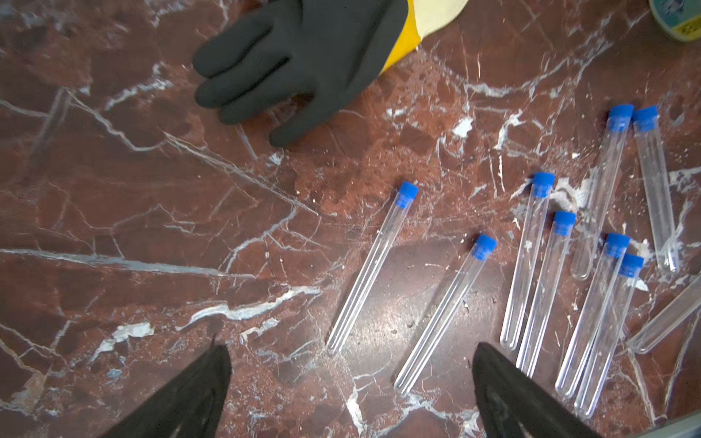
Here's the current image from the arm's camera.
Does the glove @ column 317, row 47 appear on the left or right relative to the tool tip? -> That's left.
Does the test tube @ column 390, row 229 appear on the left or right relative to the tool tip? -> That's right.
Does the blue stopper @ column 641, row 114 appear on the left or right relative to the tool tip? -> That's right.
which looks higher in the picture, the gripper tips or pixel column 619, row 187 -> Pixel column 619, row 187 is higher in the picture.
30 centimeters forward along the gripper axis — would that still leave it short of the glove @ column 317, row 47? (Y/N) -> N.
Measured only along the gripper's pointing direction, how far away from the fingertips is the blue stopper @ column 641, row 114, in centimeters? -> It's 19.1 centimeters.
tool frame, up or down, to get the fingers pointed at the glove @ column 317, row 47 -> For pointing at the glove @ column 317, row 47, the required vertical shift in the end effector's frame is up.
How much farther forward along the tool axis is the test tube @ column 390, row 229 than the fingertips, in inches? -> About 5.2 inches along the axis.
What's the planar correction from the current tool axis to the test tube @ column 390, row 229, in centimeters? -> Aligning the claw with the test tube @ column 390, row 229 in the gripper's own frame takes 3.8 centimeters to the right and 2.1 centimeters down.
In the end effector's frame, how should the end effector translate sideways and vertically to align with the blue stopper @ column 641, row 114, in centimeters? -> The gripper should go 28.2 centimeters to the right and 6.5 centimeters up.
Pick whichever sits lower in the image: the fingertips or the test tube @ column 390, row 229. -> In the image, the fingertips appear lower than the test tube @ column 390, row 229.
